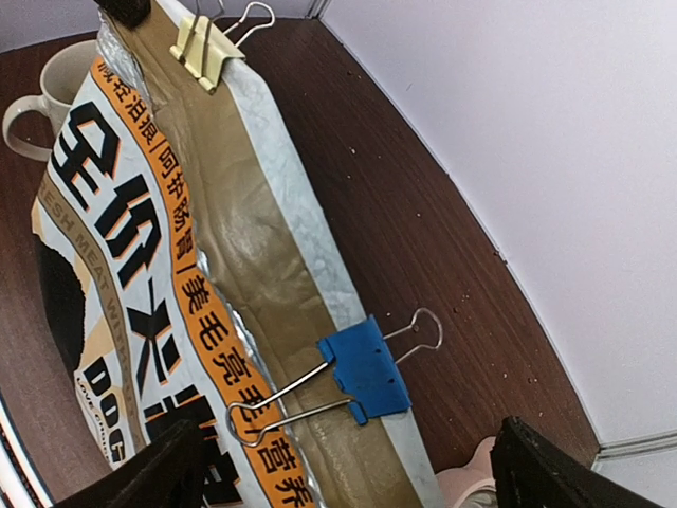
nearer to lens (the surface at x=104, y=284 / the surface at x=619, y=460) = the surface at x=104, y=284
viewer distance to the surface at x=318, y=448 = 3 inches
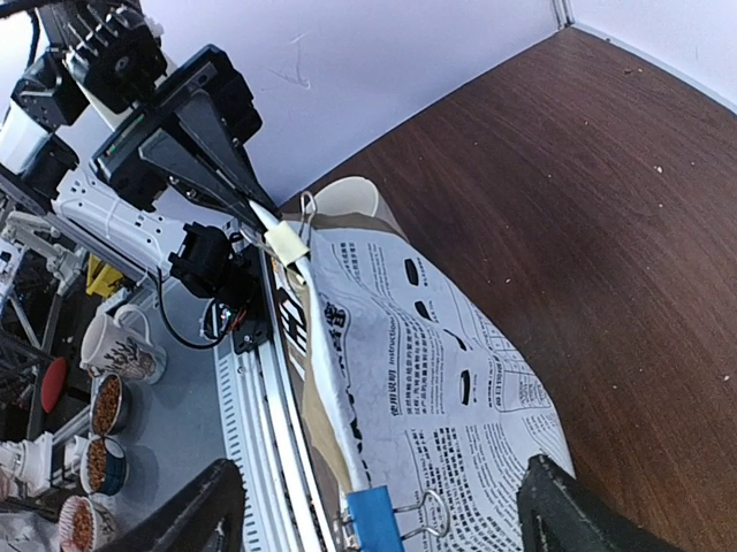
nearer to lens (the surface at x=352, y=375 / the surface at x=531, y=139) = the surface at x=352, y=375
viewer distance to the surface at x=402, y=28 = 22 inches
